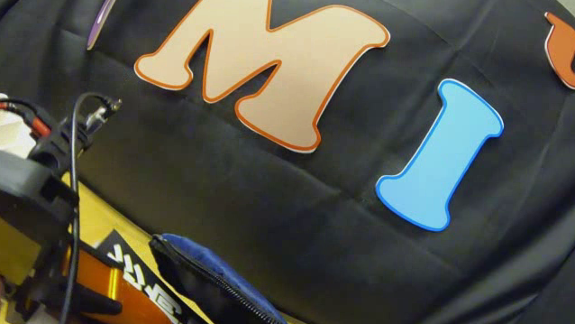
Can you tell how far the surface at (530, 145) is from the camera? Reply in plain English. 17.1 inches.
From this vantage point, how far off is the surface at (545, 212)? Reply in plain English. Maybe 16.9 inches.
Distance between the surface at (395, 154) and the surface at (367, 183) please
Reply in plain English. Looks like 2.8 inches.
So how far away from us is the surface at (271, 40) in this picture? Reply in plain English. It's about 17.5 inches away.
